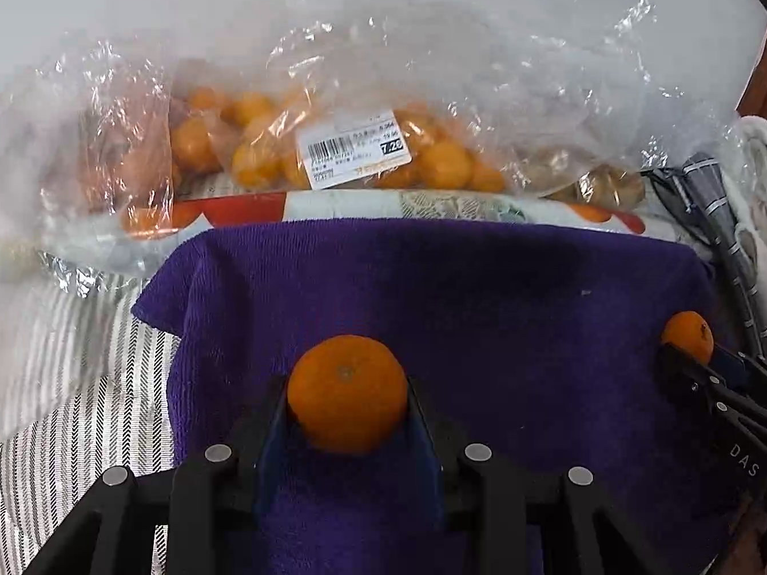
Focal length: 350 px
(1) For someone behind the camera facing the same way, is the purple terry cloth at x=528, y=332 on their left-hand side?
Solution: no
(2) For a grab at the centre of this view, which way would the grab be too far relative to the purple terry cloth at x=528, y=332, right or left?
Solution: left
